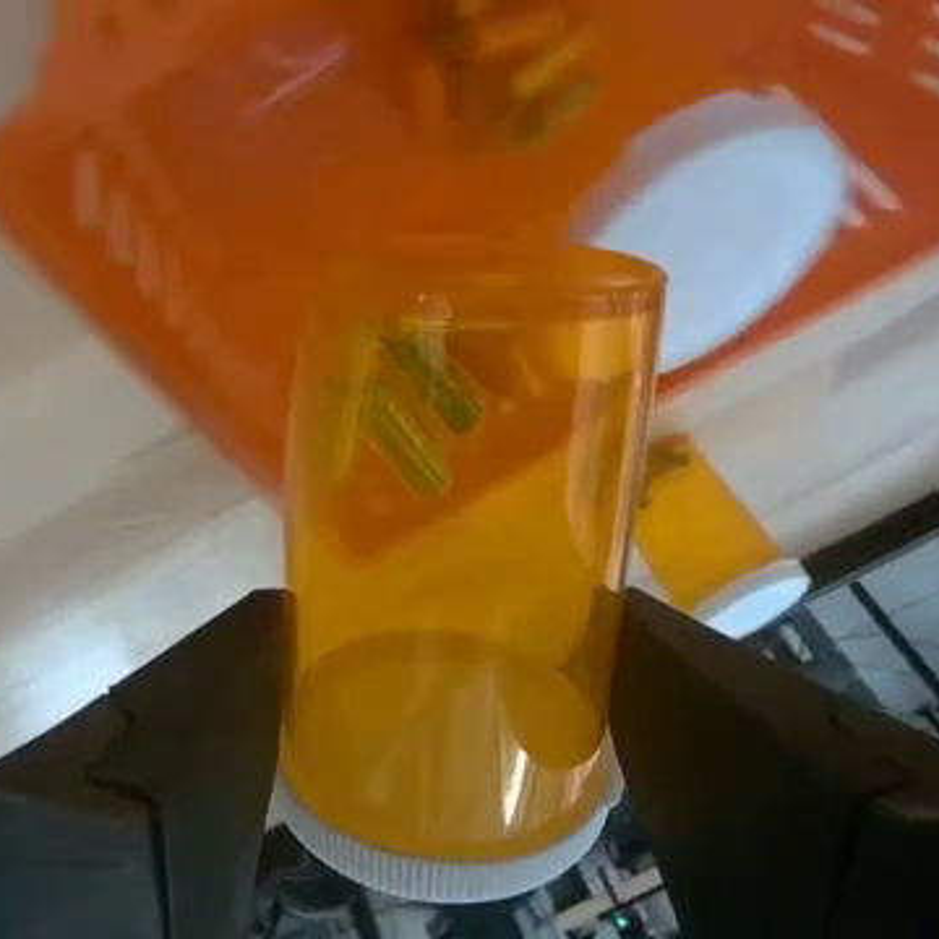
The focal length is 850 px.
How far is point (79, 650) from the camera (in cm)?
27.7
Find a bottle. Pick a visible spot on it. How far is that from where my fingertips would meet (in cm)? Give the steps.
Where the fingertips would meet: at (446, 617), depth ≈ 10.9 cm
Bottle: at (478, 348), depth ≈ 7.9 cm
Ahead = object depth - fingertip depth = 7.9 - 10.9 = -3.0 cm
Right of the fingertips ≈ 0.0 cm
Down from the fingertips ≈ -3.0 cm
Straight-line distance = √(ahead² + right² + down²) = √((-3.0)² + 0.0² + (-3.0)²) = 4.2 cm
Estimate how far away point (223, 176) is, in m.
0.156
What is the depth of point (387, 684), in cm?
8.5
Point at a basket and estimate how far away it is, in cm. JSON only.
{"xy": [207, 155], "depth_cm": 15.2}
